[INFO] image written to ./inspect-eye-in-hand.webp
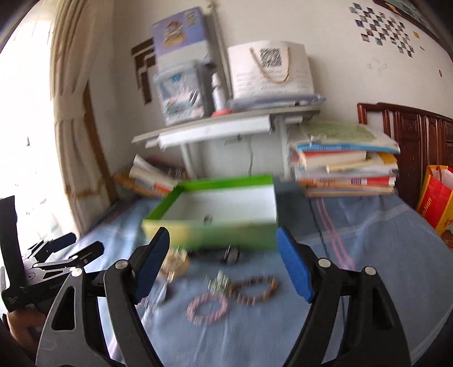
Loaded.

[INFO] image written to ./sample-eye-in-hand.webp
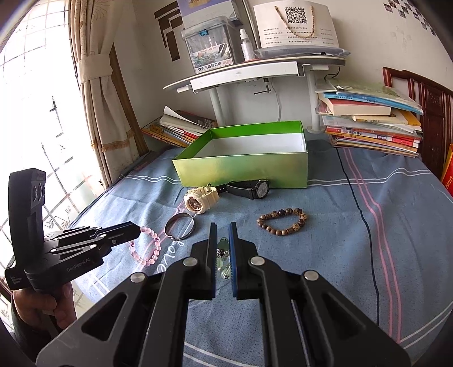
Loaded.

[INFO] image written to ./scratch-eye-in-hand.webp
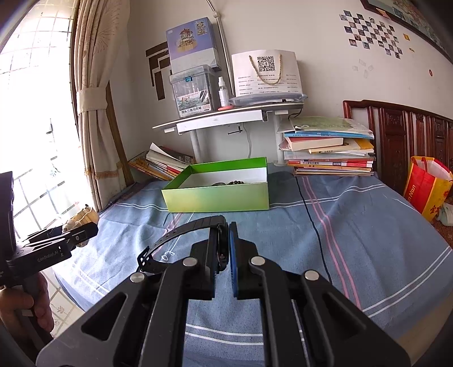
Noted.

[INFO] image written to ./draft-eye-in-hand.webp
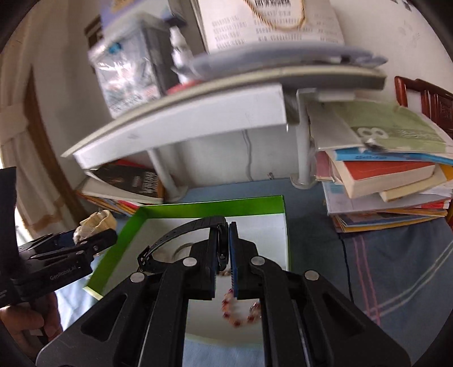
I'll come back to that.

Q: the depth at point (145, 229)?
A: 0.316 meters
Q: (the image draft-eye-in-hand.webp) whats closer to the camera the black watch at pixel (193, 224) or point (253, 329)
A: the black watch at pixel (193, 224)
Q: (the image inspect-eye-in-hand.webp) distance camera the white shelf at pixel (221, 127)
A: 0.332 meters
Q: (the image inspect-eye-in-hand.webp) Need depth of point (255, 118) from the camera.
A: 0.312 meters
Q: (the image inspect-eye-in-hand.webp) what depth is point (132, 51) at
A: 0.522 meters
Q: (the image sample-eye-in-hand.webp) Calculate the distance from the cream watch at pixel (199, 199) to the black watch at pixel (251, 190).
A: 0.087 meters
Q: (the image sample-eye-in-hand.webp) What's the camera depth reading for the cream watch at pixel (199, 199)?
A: 0.291 meters
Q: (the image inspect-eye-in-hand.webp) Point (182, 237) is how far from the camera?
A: 0.322 meters
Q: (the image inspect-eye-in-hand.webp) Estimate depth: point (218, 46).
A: 0.475 meters
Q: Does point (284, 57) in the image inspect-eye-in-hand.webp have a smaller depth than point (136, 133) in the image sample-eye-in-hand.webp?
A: yes
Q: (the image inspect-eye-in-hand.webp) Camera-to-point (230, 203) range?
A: 0.465 meters
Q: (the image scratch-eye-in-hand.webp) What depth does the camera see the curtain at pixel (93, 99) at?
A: 0.441 meters
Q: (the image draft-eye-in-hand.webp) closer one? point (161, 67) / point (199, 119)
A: point (199, 119)
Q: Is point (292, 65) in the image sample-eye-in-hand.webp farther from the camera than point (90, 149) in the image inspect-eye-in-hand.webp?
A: no
